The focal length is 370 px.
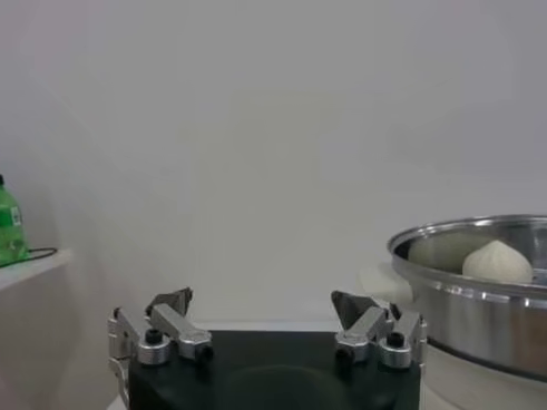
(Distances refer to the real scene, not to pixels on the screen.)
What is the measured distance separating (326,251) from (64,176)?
0.624 m

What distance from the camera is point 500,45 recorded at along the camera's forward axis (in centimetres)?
63.7

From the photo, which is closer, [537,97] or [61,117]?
[537,97]

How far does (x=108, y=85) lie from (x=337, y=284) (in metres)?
0.644

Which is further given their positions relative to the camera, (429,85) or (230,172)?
(230,172)

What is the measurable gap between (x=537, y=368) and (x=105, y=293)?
0.838 m

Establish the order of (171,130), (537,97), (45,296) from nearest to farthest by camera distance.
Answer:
(537,97) < (171,130) < (45,296)

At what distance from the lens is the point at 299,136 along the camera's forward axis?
72.2cm

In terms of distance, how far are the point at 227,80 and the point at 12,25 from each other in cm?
52.4

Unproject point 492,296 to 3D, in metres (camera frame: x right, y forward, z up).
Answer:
(0.177, 0.306, -0.074)

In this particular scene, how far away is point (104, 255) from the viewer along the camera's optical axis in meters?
0.843

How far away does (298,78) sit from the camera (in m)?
0.704

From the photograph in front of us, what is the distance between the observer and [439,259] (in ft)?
1.625

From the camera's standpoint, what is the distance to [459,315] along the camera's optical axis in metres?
0.330

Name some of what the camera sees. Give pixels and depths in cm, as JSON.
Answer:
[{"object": "green bottle", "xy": [2, 220], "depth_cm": 64.1}]

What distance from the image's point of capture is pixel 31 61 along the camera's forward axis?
0.791 m

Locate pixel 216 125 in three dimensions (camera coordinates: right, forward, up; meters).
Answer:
(-0.117, 0.746, 0.163)

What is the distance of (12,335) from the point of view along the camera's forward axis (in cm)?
93.9
